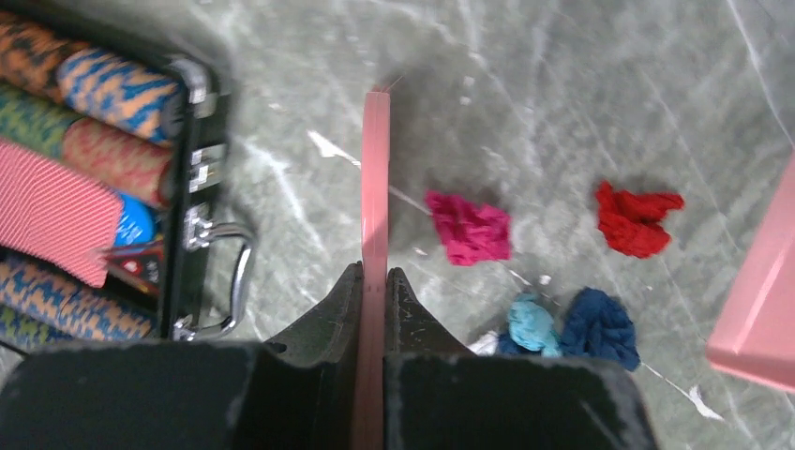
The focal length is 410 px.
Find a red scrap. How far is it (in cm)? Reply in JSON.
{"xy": [633, 213], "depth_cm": 22.0}
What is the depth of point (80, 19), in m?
0.24
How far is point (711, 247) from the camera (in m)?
0.23
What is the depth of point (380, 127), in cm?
14.8
